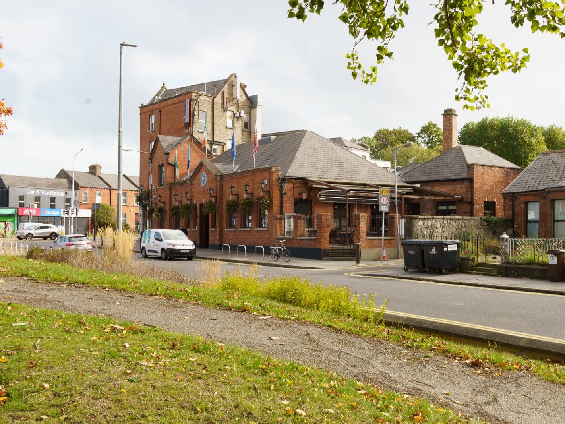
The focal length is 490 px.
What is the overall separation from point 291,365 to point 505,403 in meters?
2.23

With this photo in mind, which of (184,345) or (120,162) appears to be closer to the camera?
(184,345)

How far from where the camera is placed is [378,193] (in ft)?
105

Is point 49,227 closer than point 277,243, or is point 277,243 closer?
point 277,243

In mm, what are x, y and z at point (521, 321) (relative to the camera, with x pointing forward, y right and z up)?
(9336, 4528, -2074)

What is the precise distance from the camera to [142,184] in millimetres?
51469

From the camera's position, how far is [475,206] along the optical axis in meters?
33.7

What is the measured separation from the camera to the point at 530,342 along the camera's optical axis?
23.7 ft

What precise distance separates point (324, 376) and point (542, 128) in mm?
63282

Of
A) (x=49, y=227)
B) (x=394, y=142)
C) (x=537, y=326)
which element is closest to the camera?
(x=537, y=326)

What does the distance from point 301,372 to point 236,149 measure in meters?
38.8

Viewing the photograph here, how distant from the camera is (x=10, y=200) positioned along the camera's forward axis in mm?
64375

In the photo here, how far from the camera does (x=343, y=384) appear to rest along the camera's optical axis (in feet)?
16.7

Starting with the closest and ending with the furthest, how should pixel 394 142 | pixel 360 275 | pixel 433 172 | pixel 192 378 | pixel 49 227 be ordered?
pixel 192 378, pixel 360 275, pixel 433 172, pixel 49 227, pixel 394 142

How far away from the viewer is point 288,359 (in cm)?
593

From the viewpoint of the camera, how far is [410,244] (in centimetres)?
2016

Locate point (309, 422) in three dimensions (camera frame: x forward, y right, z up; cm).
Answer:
(407, 22, -174)

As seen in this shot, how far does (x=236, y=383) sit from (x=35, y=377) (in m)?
1.86

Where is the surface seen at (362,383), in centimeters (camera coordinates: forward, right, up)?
(527, 86, -183)

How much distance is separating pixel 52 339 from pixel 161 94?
187ft

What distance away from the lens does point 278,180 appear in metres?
30.4

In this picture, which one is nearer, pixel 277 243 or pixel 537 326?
pixel 537 326

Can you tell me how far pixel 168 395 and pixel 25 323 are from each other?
3246mm
